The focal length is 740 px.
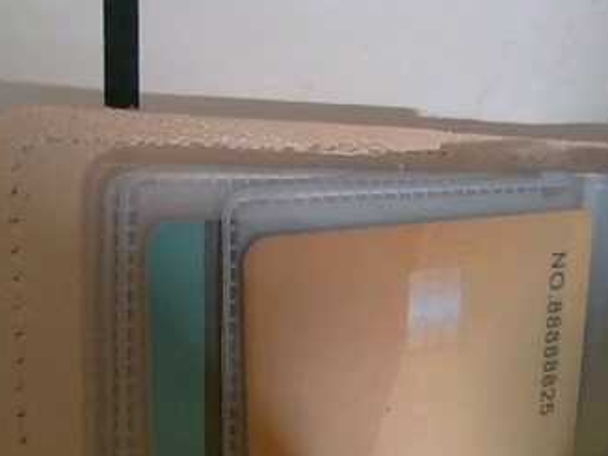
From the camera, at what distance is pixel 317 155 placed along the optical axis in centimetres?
9.3

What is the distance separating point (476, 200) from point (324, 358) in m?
0.031

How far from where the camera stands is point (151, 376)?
83 mm

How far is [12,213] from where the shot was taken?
7.6 cm

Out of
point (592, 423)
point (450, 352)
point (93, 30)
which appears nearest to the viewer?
point (93, 30)

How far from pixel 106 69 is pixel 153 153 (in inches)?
0.40

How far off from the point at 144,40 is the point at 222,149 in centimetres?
1.5

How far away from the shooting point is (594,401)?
0.393 ft

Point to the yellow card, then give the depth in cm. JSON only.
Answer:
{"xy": [402, 376], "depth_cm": 9.7}

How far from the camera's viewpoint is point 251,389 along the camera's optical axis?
0.087 m

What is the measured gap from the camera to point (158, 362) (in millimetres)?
83

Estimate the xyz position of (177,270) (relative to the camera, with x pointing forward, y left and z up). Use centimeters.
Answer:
(8.3, 1.4, -0.5)

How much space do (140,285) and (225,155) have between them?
18mm

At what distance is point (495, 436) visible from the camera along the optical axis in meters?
0.106

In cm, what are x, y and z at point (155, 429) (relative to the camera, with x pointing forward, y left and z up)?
(8.4, 1.7, -2.3)

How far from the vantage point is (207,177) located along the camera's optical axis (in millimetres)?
84

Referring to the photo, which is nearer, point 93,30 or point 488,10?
point 93,30
